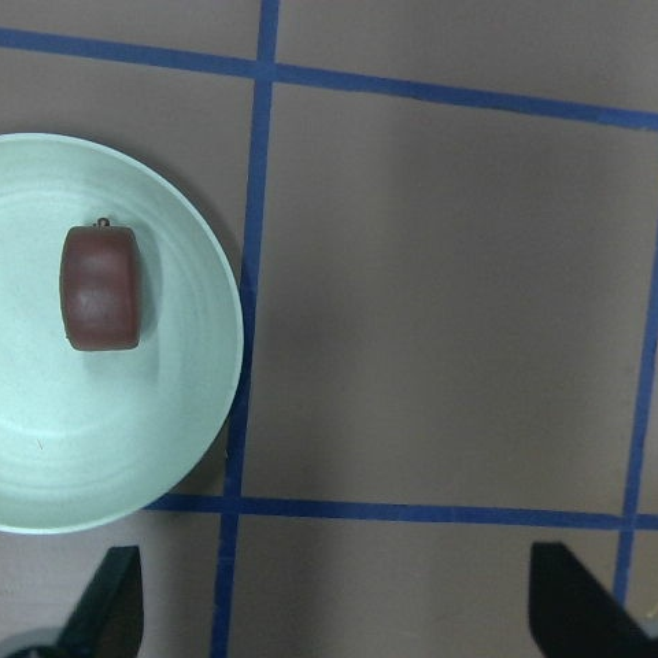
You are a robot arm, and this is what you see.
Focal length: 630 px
If you want to line up with the plate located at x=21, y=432, is it a left or a right move?
[A] right [B] left
[B]
If the hand keeps moving straight where it points, how far until the fingertips are level with the plate?
[A] 13.5 in [B] 3.8 in [C] 7.2 in
[C]
